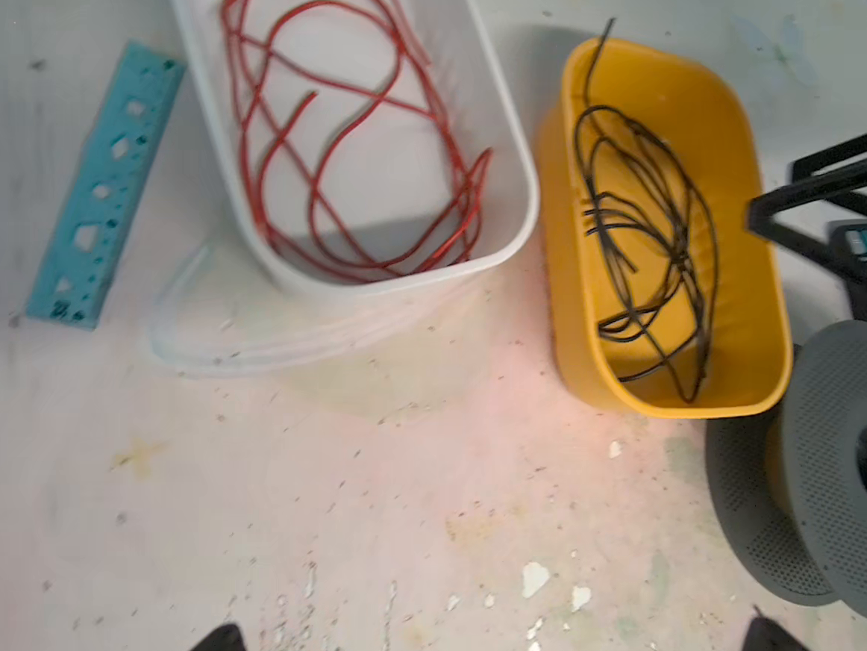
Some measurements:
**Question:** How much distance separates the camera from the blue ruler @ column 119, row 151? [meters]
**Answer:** 0.281

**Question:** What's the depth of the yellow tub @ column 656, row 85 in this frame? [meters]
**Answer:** 0.387

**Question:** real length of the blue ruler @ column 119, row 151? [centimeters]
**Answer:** 15.7

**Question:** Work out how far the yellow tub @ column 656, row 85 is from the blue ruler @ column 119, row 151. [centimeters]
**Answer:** 36.3

